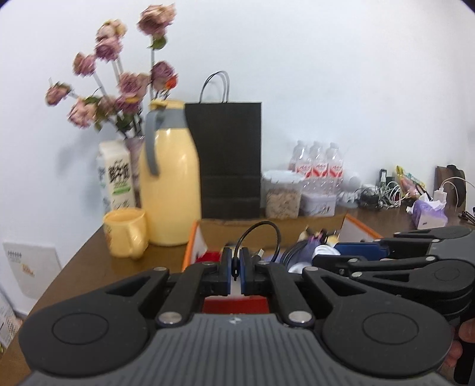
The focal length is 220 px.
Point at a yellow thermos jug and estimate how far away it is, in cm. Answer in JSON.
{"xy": [169, 162], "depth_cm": 42.8}
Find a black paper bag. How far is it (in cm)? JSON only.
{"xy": [225, 130], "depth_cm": 57.1}
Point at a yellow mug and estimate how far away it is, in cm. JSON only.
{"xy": [124, 225], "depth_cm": 38.9}
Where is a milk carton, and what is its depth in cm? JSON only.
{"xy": [114, 169], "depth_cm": 48.5}
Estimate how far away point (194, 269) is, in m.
0.10
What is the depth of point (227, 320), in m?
0.06
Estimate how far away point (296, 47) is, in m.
0.62
